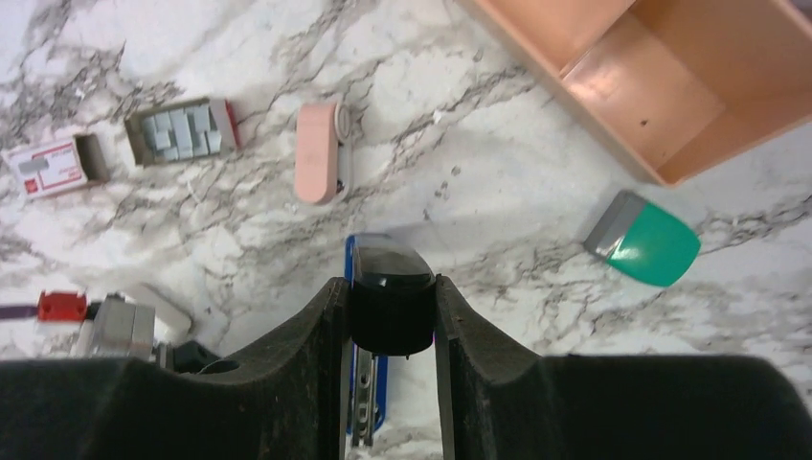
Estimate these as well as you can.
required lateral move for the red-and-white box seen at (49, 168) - Left.
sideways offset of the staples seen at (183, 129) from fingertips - Left by 15.5 cm.
